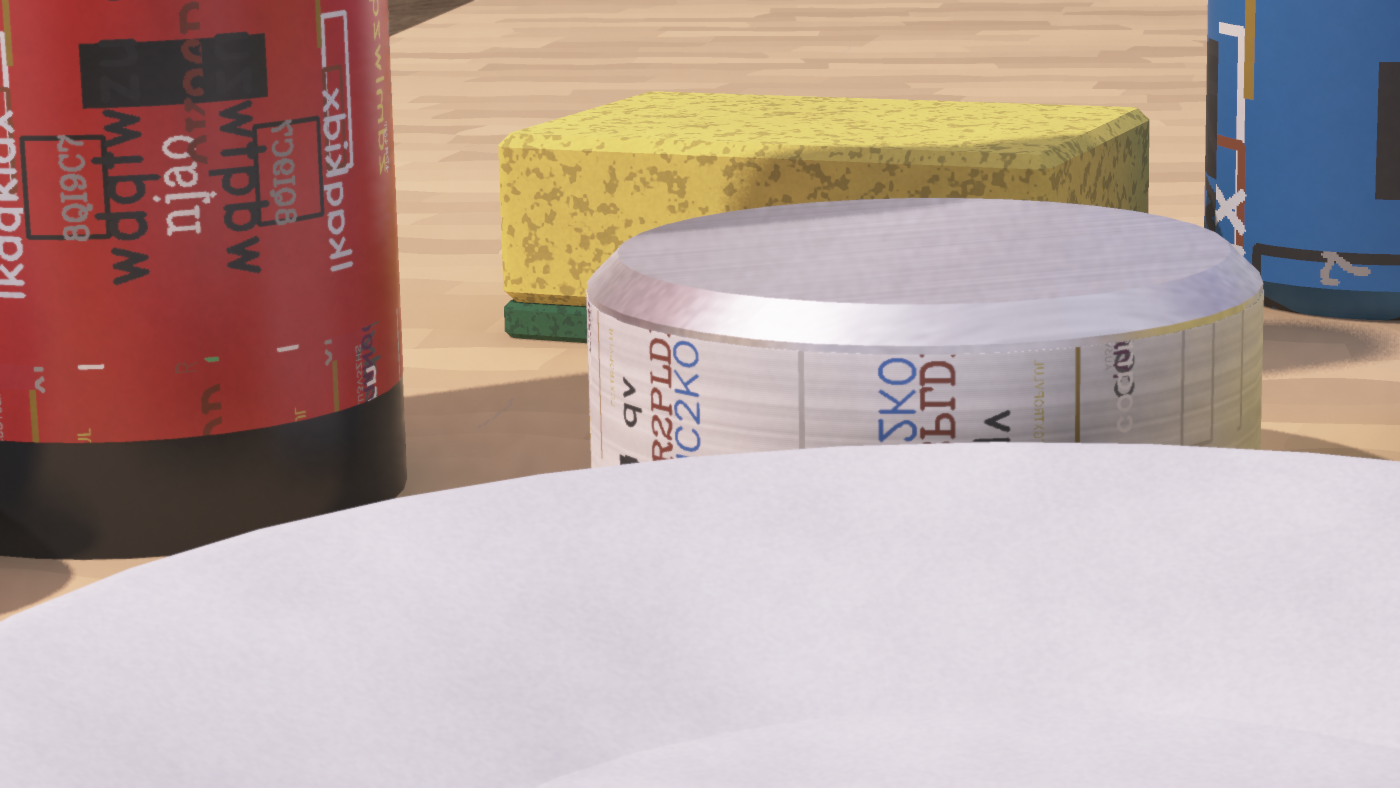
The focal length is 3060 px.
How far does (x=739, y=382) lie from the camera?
1.161 ft

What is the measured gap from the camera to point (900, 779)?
0.936 feet

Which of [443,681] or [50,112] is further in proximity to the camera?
[50,112]

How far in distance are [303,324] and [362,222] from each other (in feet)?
0.06

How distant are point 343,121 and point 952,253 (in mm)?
79

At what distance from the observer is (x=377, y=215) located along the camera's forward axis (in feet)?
1.30

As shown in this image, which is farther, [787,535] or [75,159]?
[75,159]

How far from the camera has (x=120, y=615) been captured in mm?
289

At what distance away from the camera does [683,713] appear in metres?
0.30

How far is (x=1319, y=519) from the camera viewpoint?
32.4 centimetres

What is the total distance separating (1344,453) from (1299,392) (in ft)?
0.13

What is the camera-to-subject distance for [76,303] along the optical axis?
1.224ft

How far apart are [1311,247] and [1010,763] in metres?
0.24

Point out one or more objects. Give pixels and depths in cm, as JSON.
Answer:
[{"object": "can", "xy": [922, 330], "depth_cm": 34.7}]

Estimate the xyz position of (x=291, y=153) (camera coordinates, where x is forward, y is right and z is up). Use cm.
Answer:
(37.9, -5.1, 3.0)

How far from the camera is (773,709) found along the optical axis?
0.30 meters

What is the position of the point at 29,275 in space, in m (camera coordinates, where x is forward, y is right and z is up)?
(0.373, -0.082, 0.014)

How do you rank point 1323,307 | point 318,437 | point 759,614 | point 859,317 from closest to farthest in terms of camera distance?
point 759,614
point 859,317
point 318,437
point 1323,307
